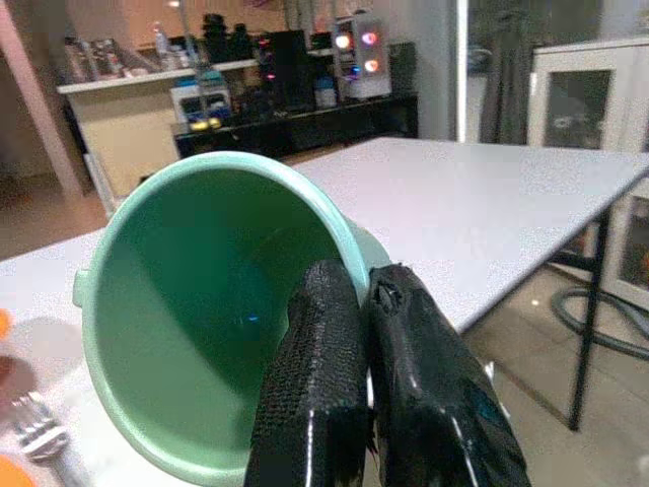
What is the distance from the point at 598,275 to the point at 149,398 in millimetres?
928

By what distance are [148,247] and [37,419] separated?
0.332 metres

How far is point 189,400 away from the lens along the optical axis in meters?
0.122

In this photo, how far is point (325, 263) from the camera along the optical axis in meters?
0.088

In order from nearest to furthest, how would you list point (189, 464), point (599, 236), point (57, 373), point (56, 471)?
point (189, 464)
point (56, 471)
point (57, 373)
point (599, 236)

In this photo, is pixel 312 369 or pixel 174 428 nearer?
pixel 312 369

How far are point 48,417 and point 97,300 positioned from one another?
317 millimetres

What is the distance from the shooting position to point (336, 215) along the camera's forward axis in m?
0.095

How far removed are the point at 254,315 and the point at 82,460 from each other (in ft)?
0.822

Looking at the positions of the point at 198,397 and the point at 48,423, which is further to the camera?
the point at 48,423

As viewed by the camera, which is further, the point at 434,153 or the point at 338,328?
the point at 434,153

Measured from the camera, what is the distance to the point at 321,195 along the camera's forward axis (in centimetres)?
9.8

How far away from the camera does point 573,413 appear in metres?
0.947

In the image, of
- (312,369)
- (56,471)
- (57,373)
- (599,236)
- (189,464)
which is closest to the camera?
(312,369)

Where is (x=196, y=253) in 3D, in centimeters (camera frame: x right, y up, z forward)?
(-4.1, -0.3, 12.9)

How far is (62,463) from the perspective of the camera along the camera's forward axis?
0.303 meters

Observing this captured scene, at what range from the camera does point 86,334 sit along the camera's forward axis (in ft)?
0.358

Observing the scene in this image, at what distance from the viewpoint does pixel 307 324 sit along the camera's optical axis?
7.1cm

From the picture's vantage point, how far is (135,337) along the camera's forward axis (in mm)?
122

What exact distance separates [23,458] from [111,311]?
284mm

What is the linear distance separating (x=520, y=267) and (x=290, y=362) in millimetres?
455

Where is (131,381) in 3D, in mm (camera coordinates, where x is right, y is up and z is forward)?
(-54, -38, 112)

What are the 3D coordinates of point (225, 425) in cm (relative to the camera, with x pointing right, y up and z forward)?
(-3.0, -5.4, 12.1)
